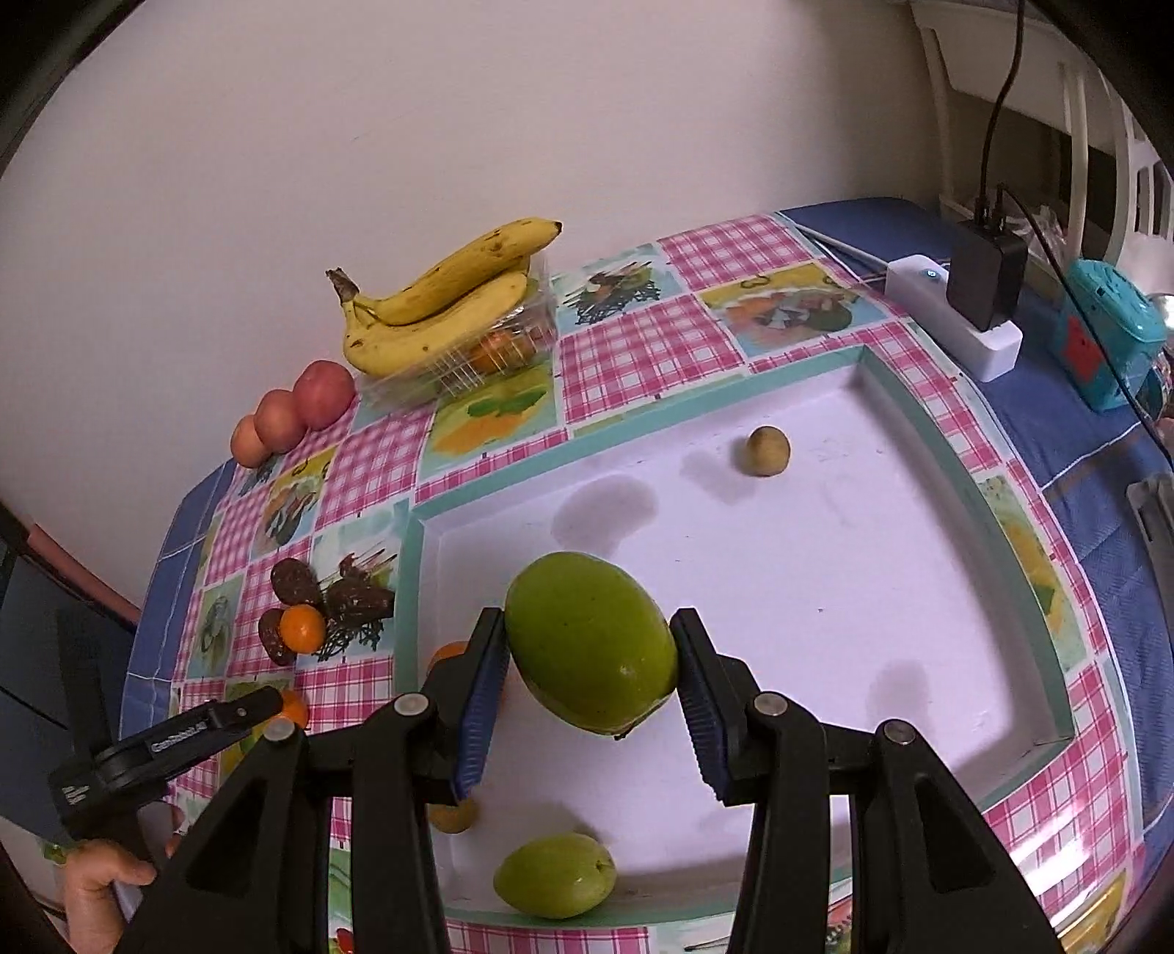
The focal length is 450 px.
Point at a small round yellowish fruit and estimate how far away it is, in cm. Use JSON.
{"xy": [769, 452], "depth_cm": 20.5}
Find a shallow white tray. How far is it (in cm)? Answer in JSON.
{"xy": [918, 588], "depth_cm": 16.1}
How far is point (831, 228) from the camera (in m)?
0.34
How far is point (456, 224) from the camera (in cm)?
38.9
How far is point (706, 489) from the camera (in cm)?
23.1
